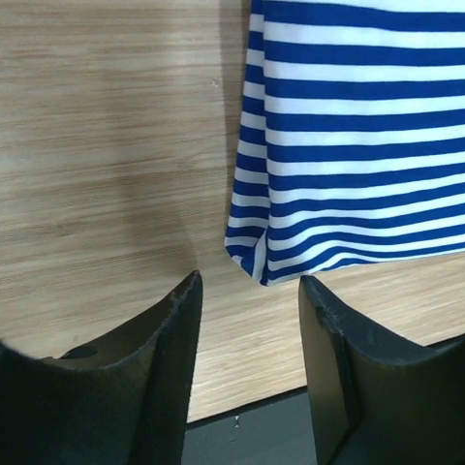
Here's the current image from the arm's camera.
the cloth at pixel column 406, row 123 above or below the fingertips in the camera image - above
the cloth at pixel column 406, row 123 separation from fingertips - 3.2 inches
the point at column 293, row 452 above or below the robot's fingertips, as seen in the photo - below
